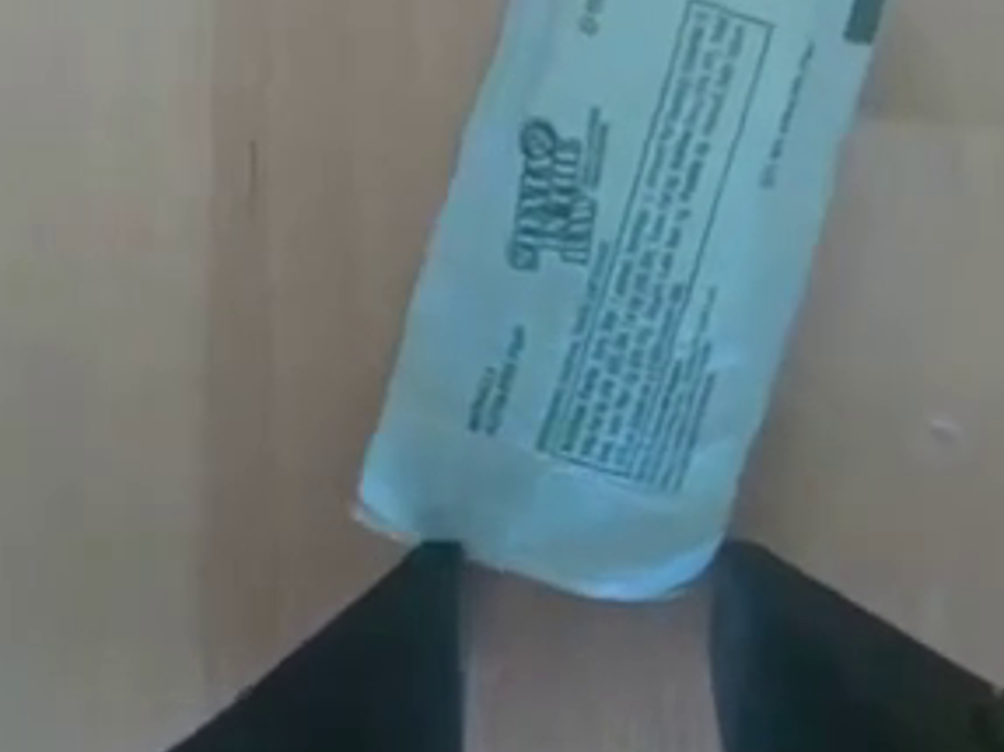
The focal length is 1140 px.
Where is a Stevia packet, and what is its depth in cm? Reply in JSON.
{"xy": [620, 246], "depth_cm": 9.7}
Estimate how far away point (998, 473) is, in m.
0.107
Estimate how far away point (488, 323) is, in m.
0.098
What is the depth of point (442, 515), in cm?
10.1
